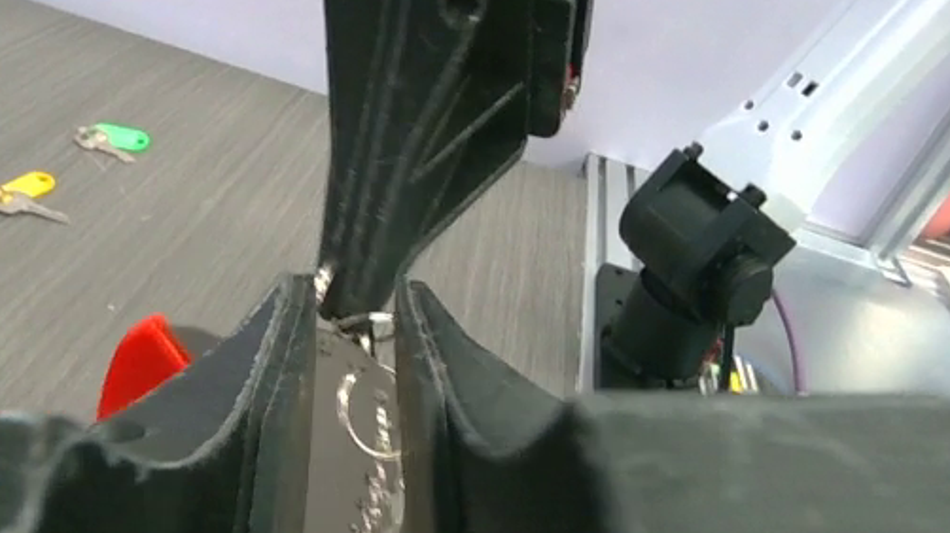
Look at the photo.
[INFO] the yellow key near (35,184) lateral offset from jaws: Left 0.234 meters
